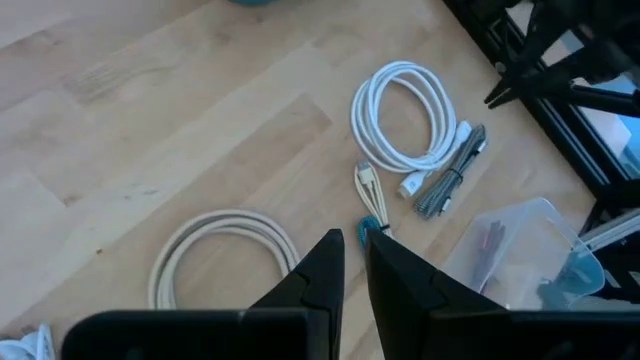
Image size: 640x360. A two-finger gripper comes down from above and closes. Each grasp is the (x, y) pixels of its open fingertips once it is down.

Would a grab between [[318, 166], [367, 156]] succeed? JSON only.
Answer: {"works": false, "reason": "misses"}

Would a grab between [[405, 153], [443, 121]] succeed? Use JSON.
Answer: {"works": false, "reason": "too_narrow"}

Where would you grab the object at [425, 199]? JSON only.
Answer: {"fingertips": [[413, 117], [448, 86]]}

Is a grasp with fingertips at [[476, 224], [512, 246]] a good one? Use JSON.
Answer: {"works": true}

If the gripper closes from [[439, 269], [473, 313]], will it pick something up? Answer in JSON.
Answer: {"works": false, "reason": "slips"}

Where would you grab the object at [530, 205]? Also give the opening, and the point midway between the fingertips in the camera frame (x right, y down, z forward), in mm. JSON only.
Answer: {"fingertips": [[482, 214], [511, 255]], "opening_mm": 61, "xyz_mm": [202, 60, 372]}

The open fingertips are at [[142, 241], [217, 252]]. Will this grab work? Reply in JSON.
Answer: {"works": true}

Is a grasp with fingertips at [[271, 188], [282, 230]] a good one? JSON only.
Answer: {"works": false, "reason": "slips"}

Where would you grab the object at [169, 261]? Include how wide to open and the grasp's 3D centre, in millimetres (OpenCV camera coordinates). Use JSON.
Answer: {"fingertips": [[212, 200], [222, 246]], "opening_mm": 44, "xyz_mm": [-101, 38, 308]}

